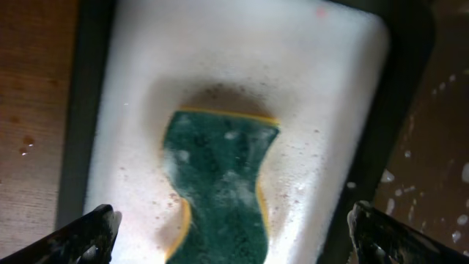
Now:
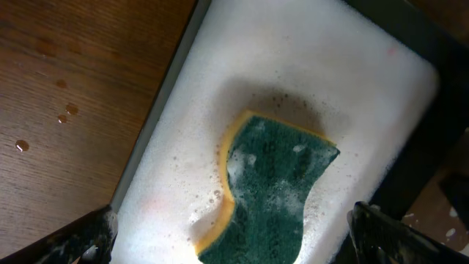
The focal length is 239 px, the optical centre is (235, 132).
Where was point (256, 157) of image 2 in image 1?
[188, 152]
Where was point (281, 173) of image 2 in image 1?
[224, 164]
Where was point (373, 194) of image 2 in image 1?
[348, 172]
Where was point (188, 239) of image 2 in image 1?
[158, 247]
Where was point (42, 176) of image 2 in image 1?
[17, 205]
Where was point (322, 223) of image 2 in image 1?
[298, 212]
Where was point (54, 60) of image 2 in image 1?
[4, 100]
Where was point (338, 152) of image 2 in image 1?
[276, 131]
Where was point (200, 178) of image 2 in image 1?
[153, 184]
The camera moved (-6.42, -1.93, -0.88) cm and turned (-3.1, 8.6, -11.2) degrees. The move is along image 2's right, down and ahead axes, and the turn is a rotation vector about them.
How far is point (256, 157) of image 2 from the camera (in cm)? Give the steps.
In image 1: (188, 152)
Lens distortion: small
With the camera's turn undone = (188, 152) rotated by (3.1, -8.6, 11.2) degrees = (148, 126)
Disparity in x = 148 - 256 = -108 px
Pixels from centre = 148 - 235 = -87 px
Depth = (focal length * move right - pixels from centre * move ahead) / disparity = (239 * (-6.42) - (-87) * (-0.88)) / (-108) = (-1534.38 - 76.56) / (-108) = -1610.94 / (-108) = 14.9 cm
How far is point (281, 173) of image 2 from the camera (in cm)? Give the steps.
In image 1: (224, 164)
Lens distortion: small
With the camera's turn undone = (224, 164) rotated by (3.1, -8.6, 11.2) degrees = (183, 145)
Disparity in x = 183 - 281 = -98 px
Pixels from centre = 183 - 235 = -52 px
Depth = (focal length * move right - pixels from centre * move ahead) / disparity = (239 * (-6.42) - (-52) * (-0.88)) / (-98) = (-1534.38 - 45.76) / (-98) = -1580.14 / (-98) = 16.1 cm
